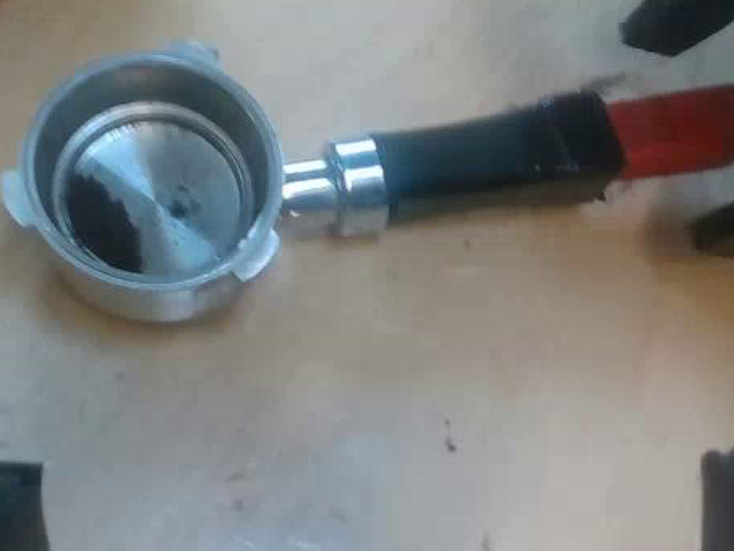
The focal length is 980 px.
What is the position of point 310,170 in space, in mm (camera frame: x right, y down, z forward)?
(-15, -28, 263)

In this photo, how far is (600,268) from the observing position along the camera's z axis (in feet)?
0.959

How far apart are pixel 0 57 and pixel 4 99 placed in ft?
0.046

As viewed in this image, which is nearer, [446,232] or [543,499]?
[543,499]

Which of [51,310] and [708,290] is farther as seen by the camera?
[708,290]

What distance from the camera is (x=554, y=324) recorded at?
28.0 centimetres

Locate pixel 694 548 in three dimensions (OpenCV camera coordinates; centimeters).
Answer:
(8.6, 7.2, 25.9)

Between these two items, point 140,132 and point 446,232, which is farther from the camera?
point 446,232

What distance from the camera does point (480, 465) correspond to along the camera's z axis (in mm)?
256

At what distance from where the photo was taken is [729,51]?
34.5cm

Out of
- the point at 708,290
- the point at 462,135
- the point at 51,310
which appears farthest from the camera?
the point at 708,290

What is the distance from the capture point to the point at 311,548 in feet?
0.776

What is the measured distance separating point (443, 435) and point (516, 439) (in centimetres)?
2.0

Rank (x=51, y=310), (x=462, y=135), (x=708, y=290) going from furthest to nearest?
(x=708, y=290)
(x=462, y=135)
(x=51, y=310)

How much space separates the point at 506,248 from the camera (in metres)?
0.288

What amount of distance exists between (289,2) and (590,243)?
119 mm

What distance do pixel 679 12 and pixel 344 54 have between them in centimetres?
9.8

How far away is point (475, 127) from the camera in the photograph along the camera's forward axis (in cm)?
27.7

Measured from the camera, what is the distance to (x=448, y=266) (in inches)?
11.05

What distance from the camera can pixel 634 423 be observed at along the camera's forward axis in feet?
0.891

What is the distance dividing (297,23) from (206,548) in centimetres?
16.3

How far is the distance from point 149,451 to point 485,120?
13.0 centimetres

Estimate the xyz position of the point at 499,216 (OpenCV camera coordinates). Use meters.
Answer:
(0.039, -0.018, 0.293)
